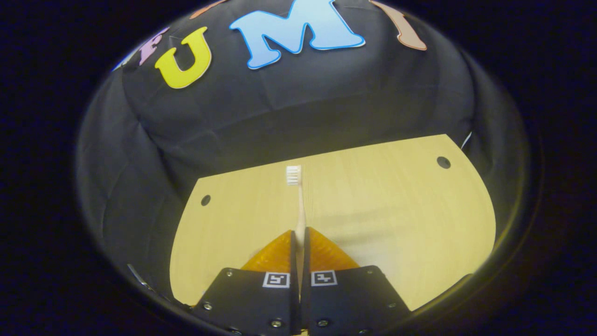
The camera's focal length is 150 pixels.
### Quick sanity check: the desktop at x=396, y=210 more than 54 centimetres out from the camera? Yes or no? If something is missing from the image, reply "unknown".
no

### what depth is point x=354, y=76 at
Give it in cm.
31.2 centimetres

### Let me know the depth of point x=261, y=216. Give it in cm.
39.4 centimetres

